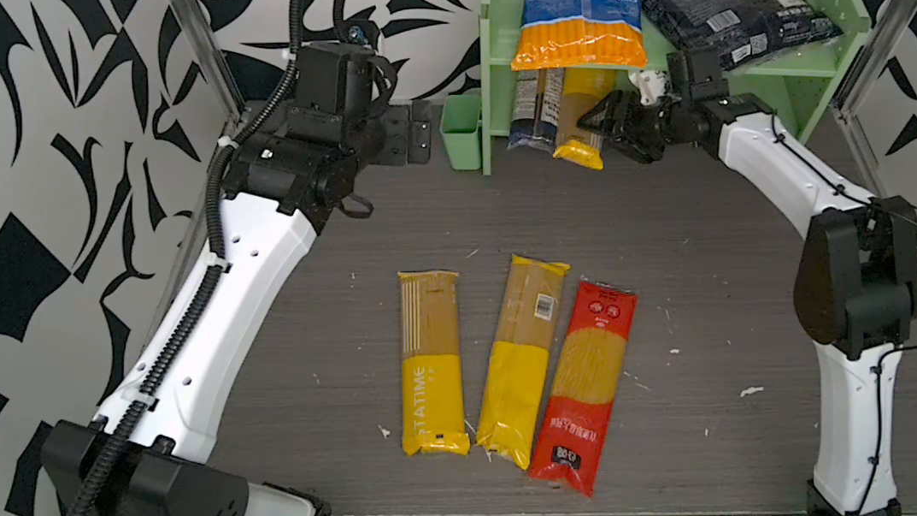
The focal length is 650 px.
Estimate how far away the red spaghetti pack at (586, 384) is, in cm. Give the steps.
Physical size ≈ 8.8 cm
Edges: (554, 376), (618, 392)
Apparent size = √((618 − 554)² + (392 − 376)²) = 66 px
Depth = focal length × physical size ÷ apparent size = 650 × 8.8 ÷ 66 = 86.7 cm
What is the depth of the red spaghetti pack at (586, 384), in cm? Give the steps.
Physical size ≈ 28.1 cm
Edges: (561, 483), (611, 284)
Apparent size = √((611 − 561)² + (483 − 284)²) = 205 px
Depth = focal length × physical size ÷ apparent size = 650 × 28.1 ÷ 205 = 89.1 cm
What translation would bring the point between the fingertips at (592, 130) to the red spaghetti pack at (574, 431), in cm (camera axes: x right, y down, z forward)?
-4.1, 39.0, -15.3
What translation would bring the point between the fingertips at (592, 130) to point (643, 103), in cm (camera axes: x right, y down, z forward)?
6.2, -3.2, -7.6
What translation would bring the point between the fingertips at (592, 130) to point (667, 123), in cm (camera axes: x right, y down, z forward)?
8.5, -0.2, -11.7
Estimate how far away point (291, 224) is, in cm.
47.9
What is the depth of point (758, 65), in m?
0.882
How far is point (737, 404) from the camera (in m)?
0.874
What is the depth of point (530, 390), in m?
0.862
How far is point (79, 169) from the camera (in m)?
0.847
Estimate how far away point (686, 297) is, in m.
0.972
